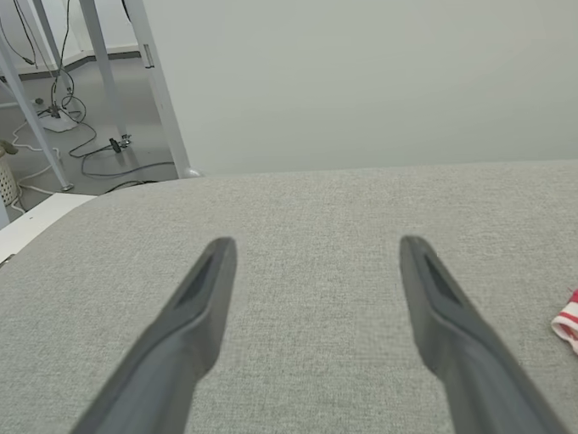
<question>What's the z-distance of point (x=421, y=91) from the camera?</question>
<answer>about 59.1 centimeters</answer>
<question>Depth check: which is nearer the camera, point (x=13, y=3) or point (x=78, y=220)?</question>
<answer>point (x=78, y=220)</answer>
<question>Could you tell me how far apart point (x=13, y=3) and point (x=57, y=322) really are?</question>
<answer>about 270.0 centimeters</answer>
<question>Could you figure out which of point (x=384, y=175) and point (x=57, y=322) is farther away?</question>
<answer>point (x=384, y=175)</answer>
